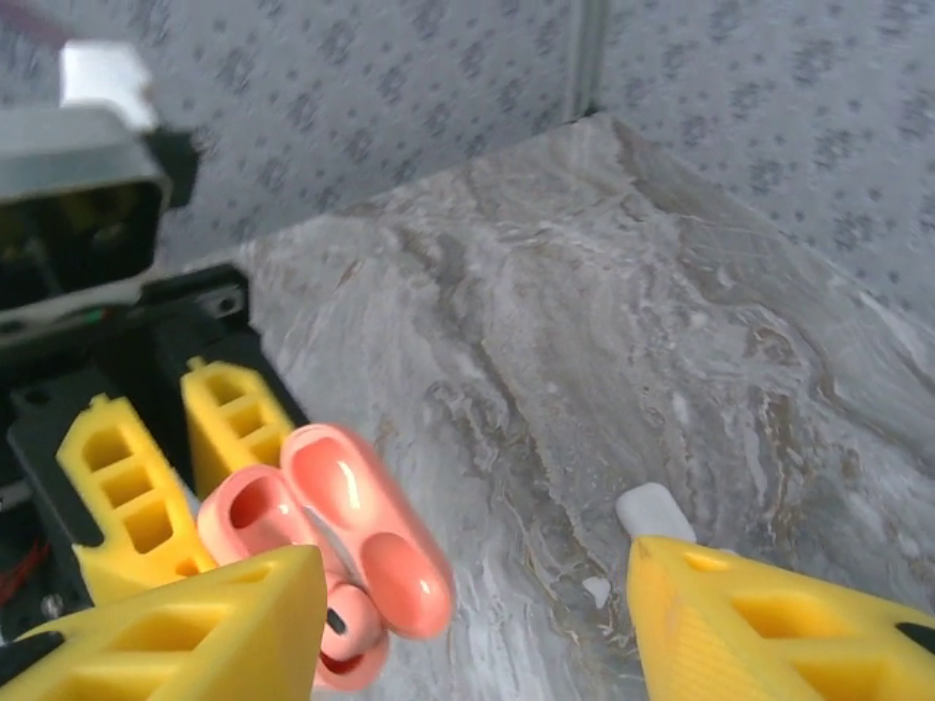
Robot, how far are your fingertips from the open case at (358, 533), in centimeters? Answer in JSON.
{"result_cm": 5.4}
